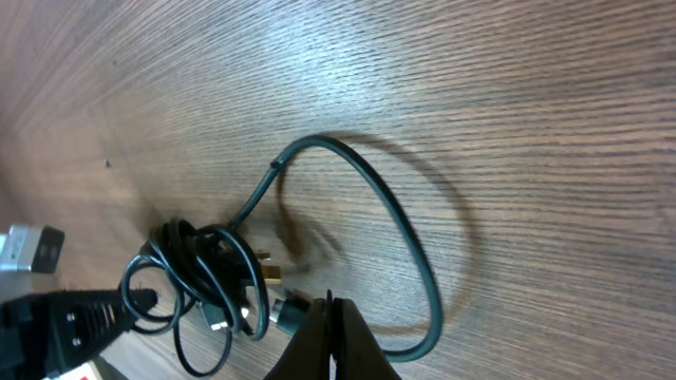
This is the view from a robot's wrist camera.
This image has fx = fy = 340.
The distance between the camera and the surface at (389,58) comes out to 13.4 centimetres.
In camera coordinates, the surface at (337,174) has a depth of 17.1 centimetres.
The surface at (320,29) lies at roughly 14.8 centimetres from the camera.
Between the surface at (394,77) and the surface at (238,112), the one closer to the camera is the surface at (394,77).
